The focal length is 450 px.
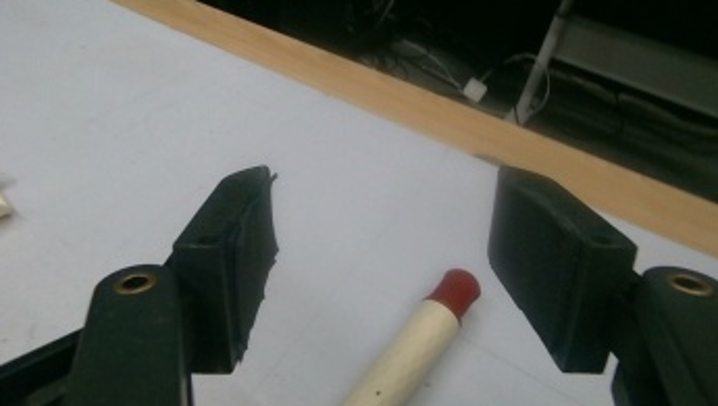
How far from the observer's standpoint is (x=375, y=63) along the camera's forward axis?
1.838 metres

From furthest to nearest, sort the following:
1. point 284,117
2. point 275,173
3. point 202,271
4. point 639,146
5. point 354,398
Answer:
point 639,146, point 284,117, point 275,173, point 354,398, point 202,271

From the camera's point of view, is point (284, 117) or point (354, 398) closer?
point (354, 398)

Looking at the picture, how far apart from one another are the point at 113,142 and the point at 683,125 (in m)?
1.908

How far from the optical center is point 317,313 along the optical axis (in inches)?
9.82

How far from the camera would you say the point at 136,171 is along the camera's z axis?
311 mm

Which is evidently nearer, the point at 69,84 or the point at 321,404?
the point at 321,404

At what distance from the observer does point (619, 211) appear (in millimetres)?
356

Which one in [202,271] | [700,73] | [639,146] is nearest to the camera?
[202,271]

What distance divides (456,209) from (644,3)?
1350mm

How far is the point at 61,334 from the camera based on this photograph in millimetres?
222

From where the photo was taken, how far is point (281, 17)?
1.474 meters

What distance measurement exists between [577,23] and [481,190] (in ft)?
4.380

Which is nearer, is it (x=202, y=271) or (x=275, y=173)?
(x=202, y=271)

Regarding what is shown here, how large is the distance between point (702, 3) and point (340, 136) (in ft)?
4.493

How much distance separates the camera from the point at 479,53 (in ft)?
5.720

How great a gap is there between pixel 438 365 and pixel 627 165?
1.586m

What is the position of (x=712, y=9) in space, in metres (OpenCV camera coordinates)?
(0.956, -0.524, 1.224)

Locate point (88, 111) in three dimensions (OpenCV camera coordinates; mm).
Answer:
(-217, -74, 353)

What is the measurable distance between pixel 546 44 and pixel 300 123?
1.330 metres

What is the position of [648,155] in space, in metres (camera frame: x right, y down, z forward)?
(1.013, -0.169, 1.599)

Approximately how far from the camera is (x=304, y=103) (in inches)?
15.37

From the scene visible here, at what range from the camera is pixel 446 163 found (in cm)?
35.3
